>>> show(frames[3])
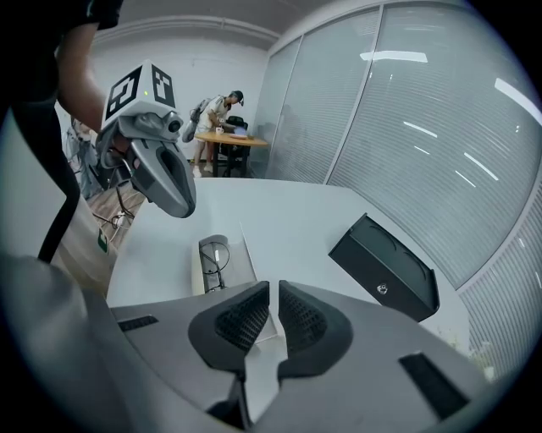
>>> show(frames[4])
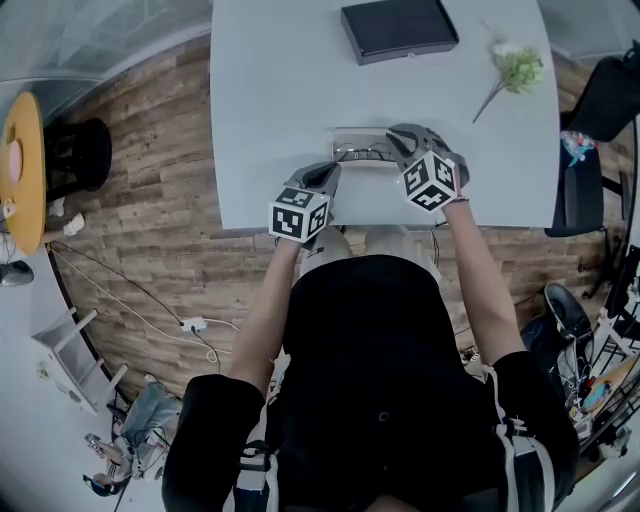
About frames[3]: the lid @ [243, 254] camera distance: 23 cm.
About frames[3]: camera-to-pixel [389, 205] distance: 60 cm.
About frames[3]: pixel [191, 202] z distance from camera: 14 cm.
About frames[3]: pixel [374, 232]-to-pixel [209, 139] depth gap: 93 cm.
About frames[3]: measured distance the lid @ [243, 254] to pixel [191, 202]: 13 cm.
